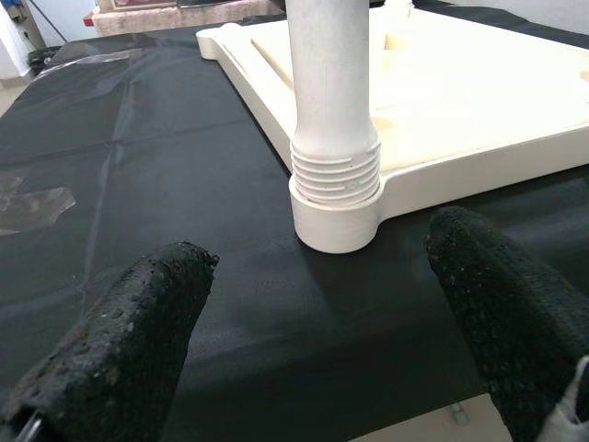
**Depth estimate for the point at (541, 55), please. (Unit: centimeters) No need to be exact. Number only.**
38

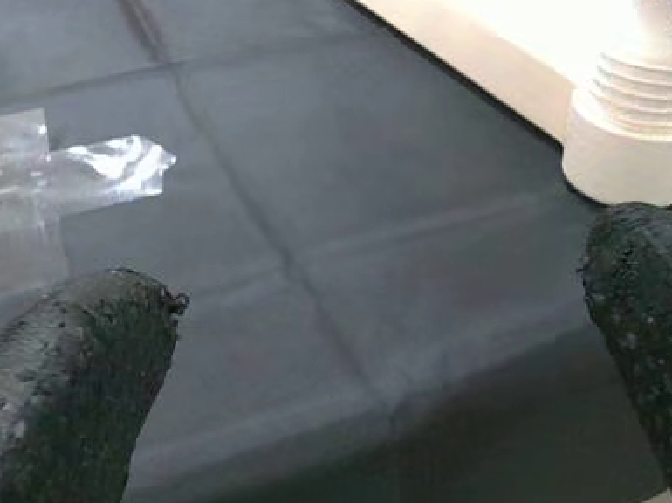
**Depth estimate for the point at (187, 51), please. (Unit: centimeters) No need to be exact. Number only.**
42

